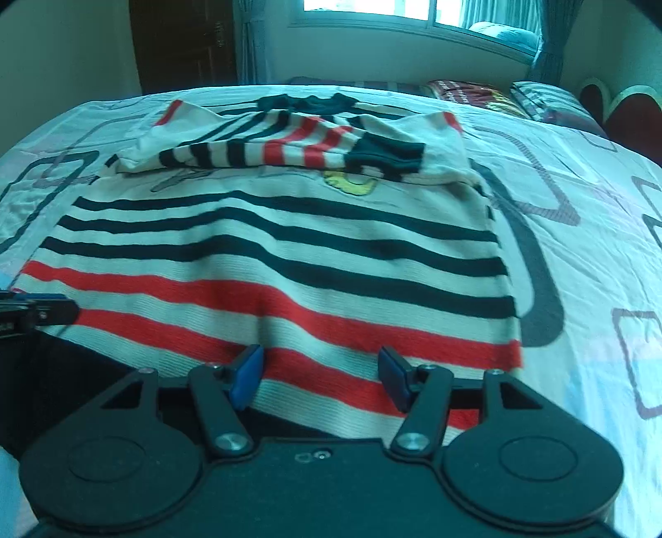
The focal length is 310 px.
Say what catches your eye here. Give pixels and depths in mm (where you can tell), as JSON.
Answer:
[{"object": "patterned bedsheet", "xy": [579, 231], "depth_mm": 249}, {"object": "knitted sweater", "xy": [269, 248], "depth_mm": 206}, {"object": "window", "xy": [372, 10]}, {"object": "folded dark red cloth", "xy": [467, 93], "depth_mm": 1169}]

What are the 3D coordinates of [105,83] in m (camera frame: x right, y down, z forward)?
(-1.540, -1.385, 1.388)

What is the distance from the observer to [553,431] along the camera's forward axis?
5.1 centimetres

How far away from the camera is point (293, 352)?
15.5 centimetres

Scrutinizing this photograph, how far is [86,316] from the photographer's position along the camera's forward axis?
172 mm

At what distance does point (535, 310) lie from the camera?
0.600ft

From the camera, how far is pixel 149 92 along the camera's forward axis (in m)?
1.75

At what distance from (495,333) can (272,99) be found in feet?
1.51

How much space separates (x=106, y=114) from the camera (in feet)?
1.65

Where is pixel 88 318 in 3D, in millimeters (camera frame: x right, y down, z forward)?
(-169, 26, 171)

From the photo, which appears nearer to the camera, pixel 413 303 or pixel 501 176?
pixel 413 303

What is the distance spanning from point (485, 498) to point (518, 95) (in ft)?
6.46

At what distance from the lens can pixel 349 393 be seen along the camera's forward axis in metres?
0.15

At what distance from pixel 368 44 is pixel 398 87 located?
0.34 metres

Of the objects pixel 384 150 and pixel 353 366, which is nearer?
pixel 353 366

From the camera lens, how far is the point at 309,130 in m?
0.32

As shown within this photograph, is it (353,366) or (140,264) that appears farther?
(140,264)

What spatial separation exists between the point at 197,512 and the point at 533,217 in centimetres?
33.8
